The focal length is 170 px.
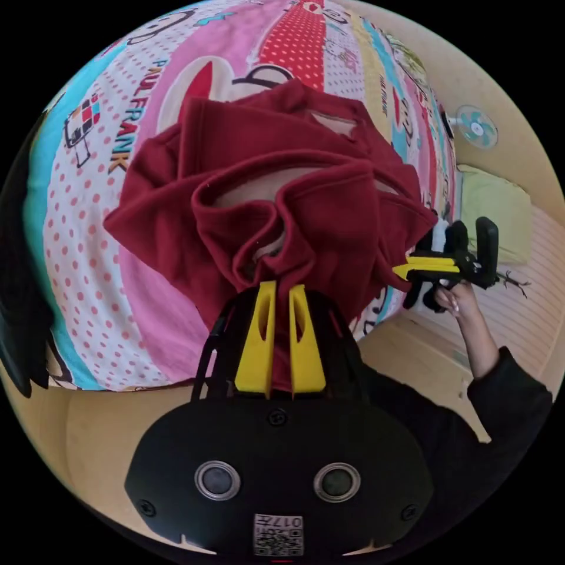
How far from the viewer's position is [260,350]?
0.244 ft

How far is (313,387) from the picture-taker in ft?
0.200

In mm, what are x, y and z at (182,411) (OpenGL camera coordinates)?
(-37, -45, -44)

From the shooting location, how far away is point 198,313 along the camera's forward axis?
14.5 cm

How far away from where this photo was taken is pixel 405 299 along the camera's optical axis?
0.437 metres

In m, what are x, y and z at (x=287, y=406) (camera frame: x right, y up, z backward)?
(0.001, -0.041, -0.049)

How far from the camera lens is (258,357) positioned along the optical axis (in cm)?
7.1

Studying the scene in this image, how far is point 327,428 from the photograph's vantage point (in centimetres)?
4.2

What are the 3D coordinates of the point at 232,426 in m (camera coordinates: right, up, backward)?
(-0.017, -0.046, -0.042)

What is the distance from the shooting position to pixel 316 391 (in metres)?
0.060

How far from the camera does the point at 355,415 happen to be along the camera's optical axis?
0.045 meters

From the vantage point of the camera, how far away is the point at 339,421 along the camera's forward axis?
44 millimetres
